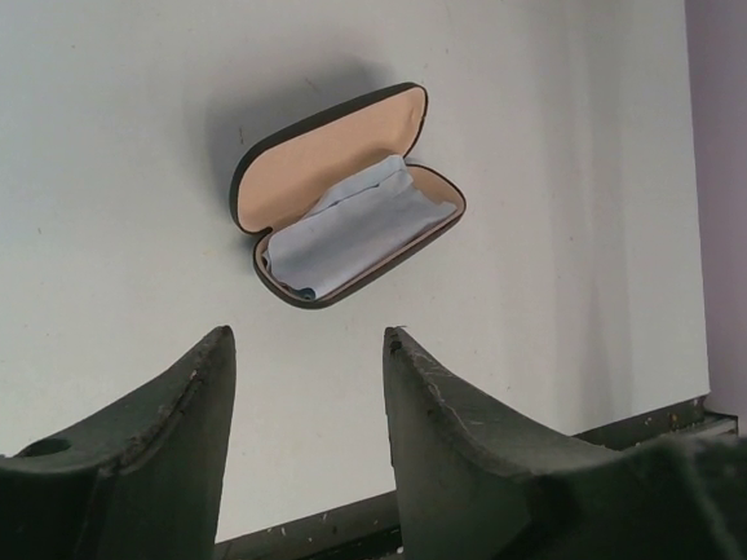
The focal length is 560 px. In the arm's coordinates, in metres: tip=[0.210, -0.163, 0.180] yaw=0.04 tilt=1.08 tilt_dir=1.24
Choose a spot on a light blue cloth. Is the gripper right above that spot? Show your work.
Light blue cloth: at (374, 212)
Going straight down, the gripper lands at: (126, 332)
Offset right in the image: about 0.159 m
Offset up in the image: about 0.079 m
Image right, in the arm's axes = (cos(yaw), sin(yaw)) = (cos(0.04), sin(0.04)) = (0.999, 0.040)
Image up, in the arm's axes = (-sin(yaw), cos(yaw)) = (-0.040, 0.999)
Move = offset right * image right + offset up * image up = 0.159 * (0.999, 0.040) + 0.079 * (-0.040, 0.999) = (0.156, 0.085) m
Target = tip + move = (0.210, -0.163) + (0.156, 0.085) = (0.366, -0.078) m
Distance to move = sqrt(0.156^2 + 0.085^2) = 0.178 m
Lined up (within 0.02 m)? 0.178 >= 0.02, so no
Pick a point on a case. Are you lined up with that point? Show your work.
Case: at (366, 129)
Going straight down, the gripper lands at: (126, 332)
Offset right in the image: about 0.141 m
Offset up in the image: about 0.128 m
Image right, in the arm's axes = (cos(yaw), sin(yaw)) = (cos(0.04), sin(0.04)) = (0.999, 0.040)
Image up, in the arm's axes = (-sin(yaw), cos(yaw)) = (-0.040, 0.999)
Move = offset right * image right + offset up * image up = 0.141 * (0.999, 0.040) + 0.128 * (-0.040, 0.999) = (0.136, 0.134) m
Target = tip + move = (0.210, -0.163) + (0.136, 0.134) = (0.346, -0.029) m
Distance to move = sqrt(0.136^2 + 0.134^2) = 0.191 m
Lined up (within 0.02 m)? 0.191 >= 0.02, so no
